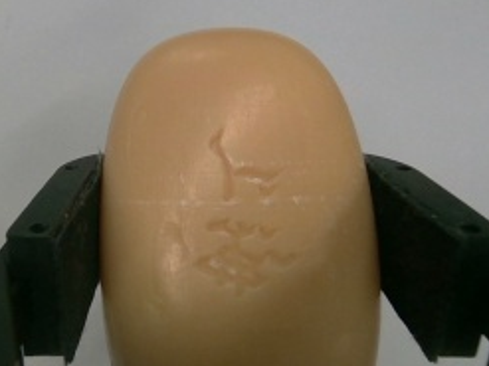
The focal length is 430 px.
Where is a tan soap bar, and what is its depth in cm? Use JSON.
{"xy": [240, 260], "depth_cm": 7.1}
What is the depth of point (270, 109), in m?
0.08
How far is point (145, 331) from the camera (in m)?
0.07
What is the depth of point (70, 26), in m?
0.20
